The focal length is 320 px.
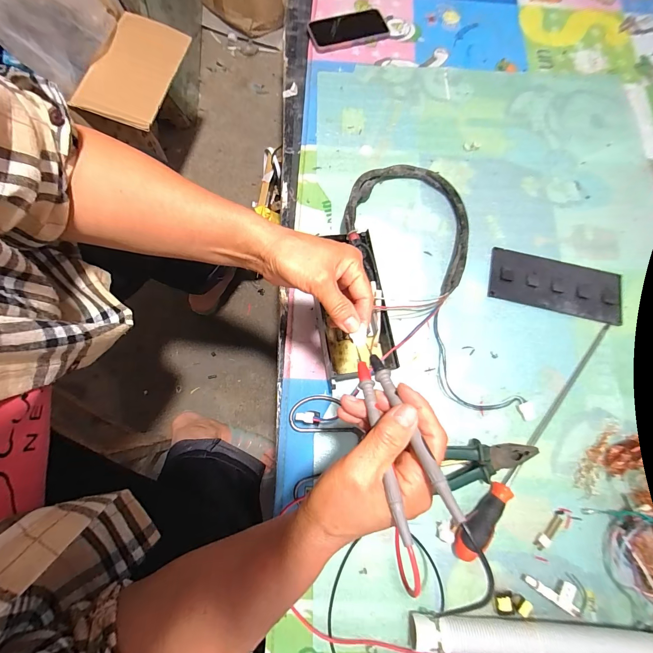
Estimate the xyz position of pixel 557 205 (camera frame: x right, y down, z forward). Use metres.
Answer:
(0.392, -0.205, 0.537)

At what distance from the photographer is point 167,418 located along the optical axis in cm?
69.3

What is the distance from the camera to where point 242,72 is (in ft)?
3.198

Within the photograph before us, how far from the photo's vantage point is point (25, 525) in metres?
0.199

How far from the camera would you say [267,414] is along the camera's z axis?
2.344 feet

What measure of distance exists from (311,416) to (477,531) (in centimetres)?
24.1

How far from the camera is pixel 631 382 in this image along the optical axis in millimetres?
462

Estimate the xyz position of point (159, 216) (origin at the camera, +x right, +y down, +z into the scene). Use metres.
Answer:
(-0.148, -0.098, 0.282)

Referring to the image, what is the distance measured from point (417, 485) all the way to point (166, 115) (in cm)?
105.0

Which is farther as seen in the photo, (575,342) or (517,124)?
(517,124)

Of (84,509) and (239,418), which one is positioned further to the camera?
(239,418)

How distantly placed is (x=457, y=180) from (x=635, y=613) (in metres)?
0.642

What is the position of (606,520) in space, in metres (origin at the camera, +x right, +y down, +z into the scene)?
(0.363, 0.252, 0.410)

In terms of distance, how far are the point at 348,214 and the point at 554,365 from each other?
0.373m

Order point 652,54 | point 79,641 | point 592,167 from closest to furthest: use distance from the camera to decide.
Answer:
point 79,641
point 592,167
point 652,54

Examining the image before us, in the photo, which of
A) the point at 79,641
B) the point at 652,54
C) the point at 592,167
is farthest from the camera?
the point at 652,54

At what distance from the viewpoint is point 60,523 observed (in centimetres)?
21.3

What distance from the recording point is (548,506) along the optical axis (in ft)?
1.368

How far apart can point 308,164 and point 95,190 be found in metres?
0.367

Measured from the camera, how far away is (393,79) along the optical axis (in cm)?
60.5

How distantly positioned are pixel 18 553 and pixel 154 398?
557 millimetres

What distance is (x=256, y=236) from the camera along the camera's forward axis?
280 mm

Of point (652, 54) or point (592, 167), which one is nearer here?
point (592, 167)
